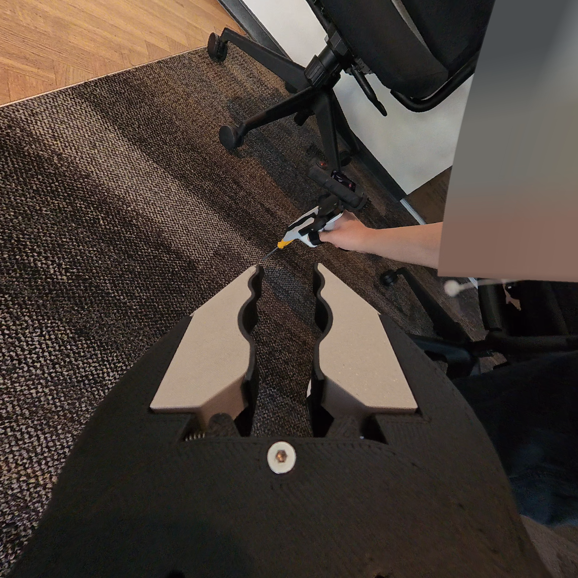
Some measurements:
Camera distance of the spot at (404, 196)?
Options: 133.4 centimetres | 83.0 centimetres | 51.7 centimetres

133.4 centimetres

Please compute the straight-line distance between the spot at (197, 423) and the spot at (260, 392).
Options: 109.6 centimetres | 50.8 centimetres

50.8 centimetres

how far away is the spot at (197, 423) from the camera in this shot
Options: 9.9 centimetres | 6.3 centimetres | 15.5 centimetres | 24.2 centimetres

6.3 centimetres

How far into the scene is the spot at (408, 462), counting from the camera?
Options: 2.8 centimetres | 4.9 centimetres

4.9 centimetres

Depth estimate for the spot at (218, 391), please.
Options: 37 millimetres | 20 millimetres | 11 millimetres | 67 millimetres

67 millimetres

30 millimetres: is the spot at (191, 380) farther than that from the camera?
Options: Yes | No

Yes

